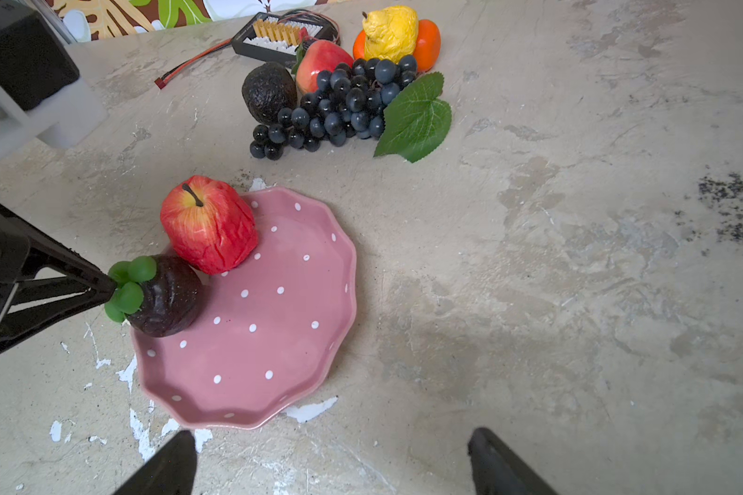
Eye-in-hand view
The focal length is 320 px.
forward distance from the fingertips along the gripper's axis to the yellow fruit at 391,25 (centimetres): 29.4
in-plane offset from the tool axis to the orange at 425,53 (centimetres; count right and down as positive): (+9.8, -13.0)
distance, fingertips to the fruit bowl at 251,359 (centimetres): 16.3
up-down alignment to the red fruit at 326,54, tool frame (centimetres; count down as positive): -12.8
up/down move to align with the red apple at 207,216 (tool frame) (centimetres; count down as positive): -1.7
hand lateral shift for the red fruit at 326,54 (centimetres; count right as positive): -0.6
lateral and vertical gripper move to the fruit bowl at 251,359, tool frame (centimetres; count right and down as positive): (-6.2, +8.0)
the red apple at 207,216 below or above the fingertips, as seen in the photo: above
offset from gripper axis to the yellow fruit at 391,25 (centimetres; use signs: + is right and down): (+5.6, -14.6)
